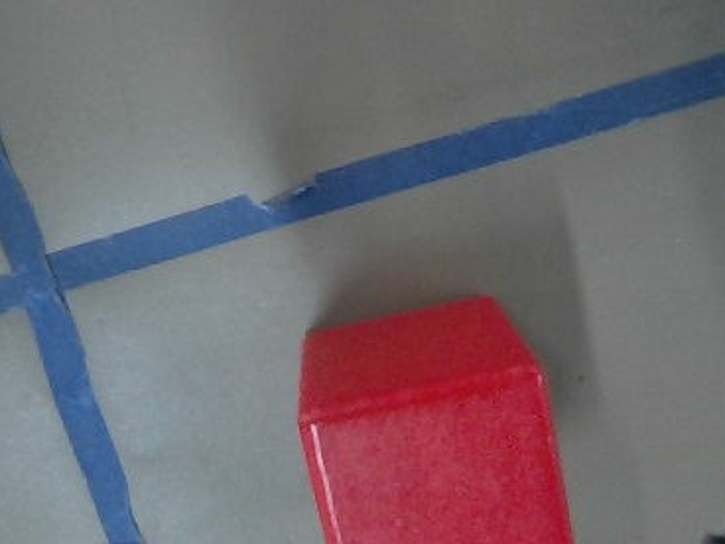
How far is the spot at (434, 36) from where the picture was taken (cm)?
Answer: 20.7 centimetres
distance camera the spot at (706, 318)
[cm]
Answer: 22.8 centimetres
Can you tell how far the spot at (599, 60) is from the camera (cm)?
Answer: 21.0 centimetres
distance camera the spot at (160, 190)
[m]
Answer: 0.212 metres
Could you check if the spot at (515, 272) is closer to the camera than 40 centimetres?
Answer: Yep
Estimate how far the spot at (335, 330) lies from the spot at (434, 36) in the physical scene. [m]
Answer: 0.073 metres
